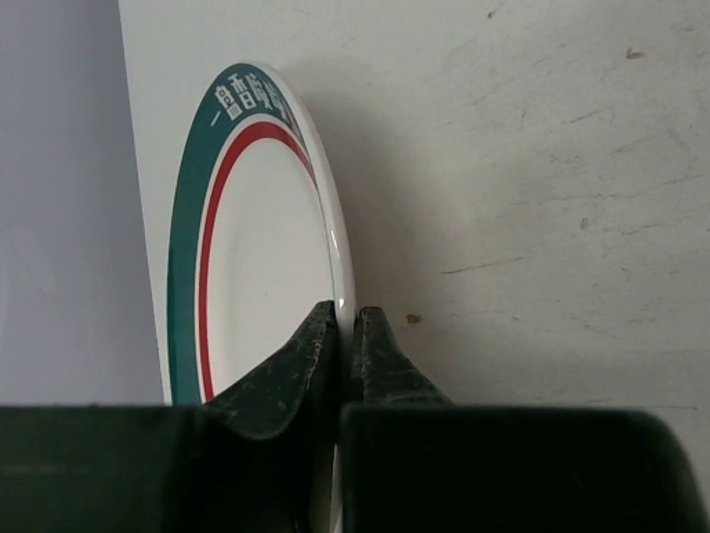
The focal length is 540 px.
Input: From the camera's point of view, is the spot at pixel x=404, y=495 or the spot at pixel x=615, y=104 farther away?
A: the spot at pixel x=404, y=495
B: the spot at pixel x=615, y=104
Output: B
Input: Please tell me the depth of the spot at pixel x=263, y=111 as seen from the camera.
A: 3.8 in
B: 8.1 in
C: 17.4 in
D: 37.2 in
Output: B
Input: The spot at pixel x=337, y=94 further away than the spot at pixel x=607, y=124?
A: Yes
B: No
Output: A
